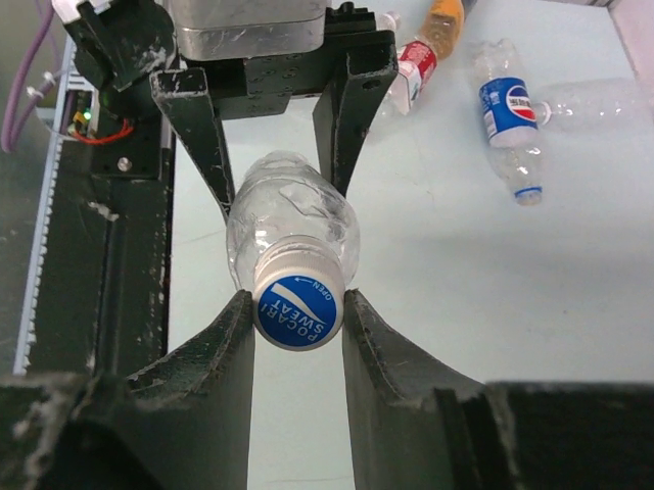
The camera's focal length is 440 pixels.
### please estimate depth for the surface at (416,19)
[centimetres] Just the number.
64.8

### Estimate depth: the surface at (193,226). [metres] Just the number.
0.472

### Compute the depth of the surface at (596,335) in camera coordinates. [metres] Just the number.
0.538

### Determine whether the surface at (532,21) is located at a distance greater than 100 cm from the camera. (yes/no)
no

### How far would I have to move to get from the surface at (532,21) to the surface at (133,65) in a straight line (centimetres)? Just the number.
63.3

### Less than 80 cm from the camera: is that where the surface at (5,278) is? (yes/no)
yes

